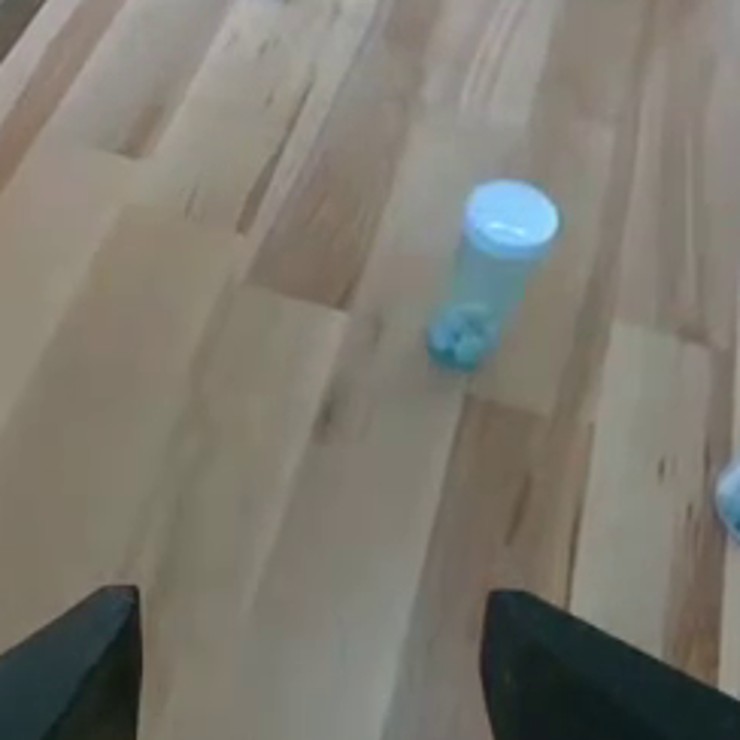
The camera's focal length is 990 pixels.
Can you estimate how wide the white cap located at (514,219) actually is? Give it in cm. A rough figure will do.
Side to side, the width of the white cap located at (514,219) is about 3 centimeters.

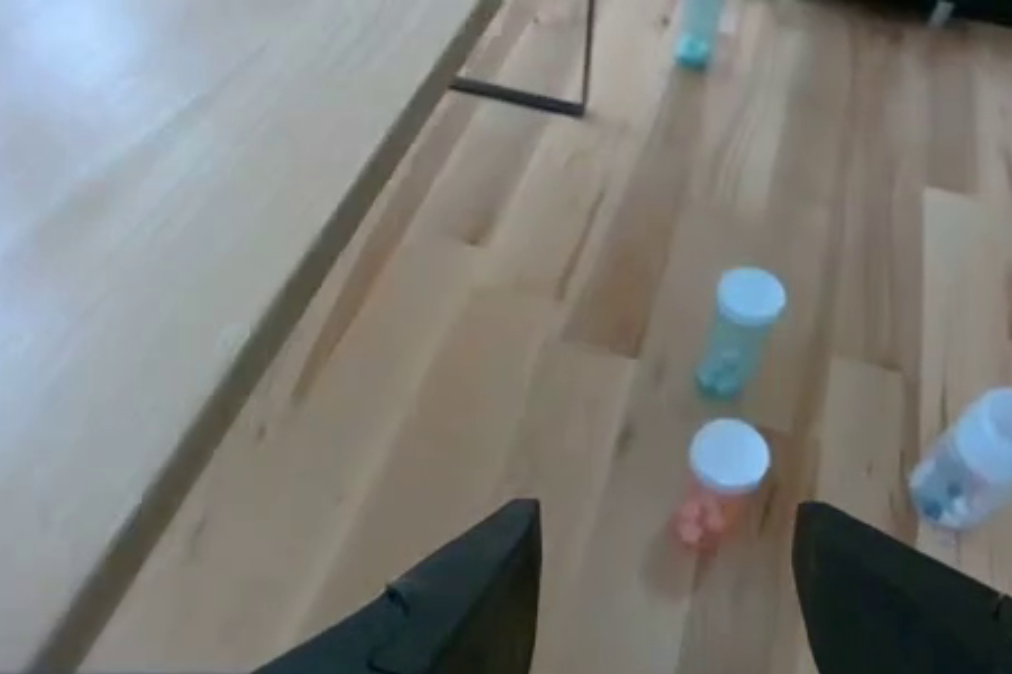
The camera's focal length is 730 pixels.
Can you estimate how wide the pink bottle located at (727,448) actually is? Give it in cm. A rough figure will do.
Side to side, the width of the pink bottle located at (727,448) is about 2 centimeters.

